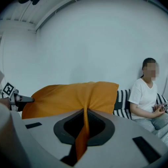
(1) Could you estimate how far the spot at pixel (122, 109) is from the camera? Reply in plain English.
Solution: I'd say 59.6 centimeters.
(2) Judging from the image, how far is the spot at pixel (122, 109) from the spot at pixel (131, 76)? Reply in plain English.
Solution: About 50.8 centimeters.
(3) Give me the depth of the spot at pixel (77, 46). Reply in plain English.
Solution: The spot at pixel (77, 46) sits about 66.3 centimeters away.
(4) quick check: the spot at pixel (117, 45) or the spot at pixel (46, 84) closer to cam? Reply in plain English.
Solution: Pretty sure it's the spot at pixel (117, 45).
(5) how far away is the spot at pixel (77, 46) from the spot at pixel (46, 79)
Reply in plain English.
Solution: Estimated: 112.4 centimeters.
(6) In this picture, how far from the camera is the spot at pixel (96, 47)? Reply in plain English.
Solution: It's roughly 58.2 centimeters from the lens.
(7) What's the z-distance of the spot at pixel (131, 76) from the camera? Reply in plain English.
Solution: Estimated at 53.5 centimeters.
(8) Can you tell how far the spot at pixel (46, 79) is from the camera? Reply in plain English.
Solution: Looks like 115.4 centimeters.
